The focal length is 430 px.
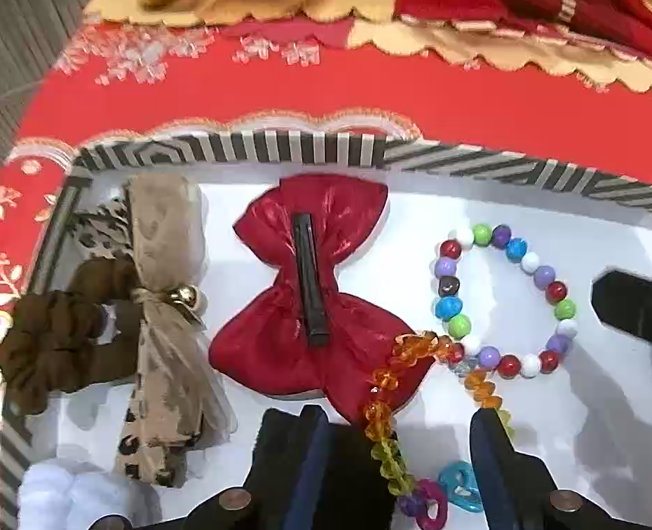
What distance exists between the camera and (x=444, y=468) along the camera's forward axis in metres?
0.15

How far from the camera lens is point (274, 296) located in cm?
17.0

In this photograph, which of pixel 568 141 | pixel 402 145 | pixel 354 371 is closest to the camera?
pixel 354 371

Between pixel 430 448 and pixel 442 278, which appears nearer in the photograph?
pixel 430 448

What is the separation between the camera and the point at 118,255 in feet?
0.57

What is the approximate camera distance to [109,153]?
7.38 inches

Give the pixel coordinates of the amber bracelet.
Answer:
(403, 413)

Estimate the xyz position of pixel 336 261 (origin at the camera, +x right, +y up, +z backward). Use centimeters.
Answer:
(0.4, 0.2, -18.1)

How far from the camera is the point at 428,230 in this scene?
19.5 cm

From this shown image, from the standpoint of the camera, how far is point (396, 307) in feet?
0.59

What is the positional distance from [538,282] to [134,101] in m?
0.26

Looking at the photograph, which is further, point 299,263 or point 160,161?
point 160,161

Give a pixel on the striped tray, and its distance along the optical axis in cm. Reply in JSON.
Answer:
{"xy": [305, 147], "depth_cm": 18.2}

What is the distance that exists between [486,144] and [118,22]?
0.31 m

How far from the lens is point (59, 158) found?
230 mm

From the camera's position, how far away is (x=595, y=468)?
0.474 feet

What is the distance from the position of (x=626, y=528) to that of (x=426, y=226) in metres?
0.15

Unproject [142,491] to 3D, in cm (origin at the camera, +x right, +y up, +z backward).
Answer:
(-7.7, -8.6, -14.4)

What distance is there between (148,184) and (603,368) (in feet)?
0.73
